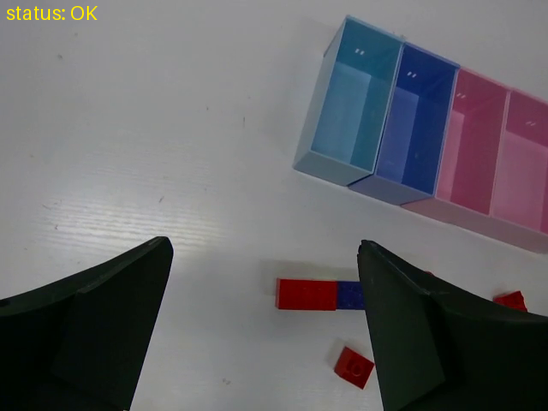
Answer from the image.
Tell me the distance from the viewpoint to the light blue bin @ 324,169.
around 38.0 centimetres
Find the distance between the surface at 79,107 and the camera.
around 36.8 centimetres
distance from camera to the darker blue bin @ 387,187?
around 37.7 centimetres
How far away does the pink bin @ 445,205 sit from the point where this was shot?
around 38.1 centimetres
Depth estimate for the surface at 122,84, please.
around 38.1 centimetres
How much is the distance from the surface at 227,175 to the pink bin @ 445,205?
around 25.3 centimetres
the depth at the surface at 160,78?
around 39.1 centimetres
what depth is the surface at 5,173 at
around 34.5 centimetres
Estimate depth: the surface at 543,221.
around 46.9 centimetres
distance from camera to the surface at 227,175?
around 39.2 centimetres
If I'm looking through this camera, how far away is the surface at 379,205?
around 42.8 centimetres
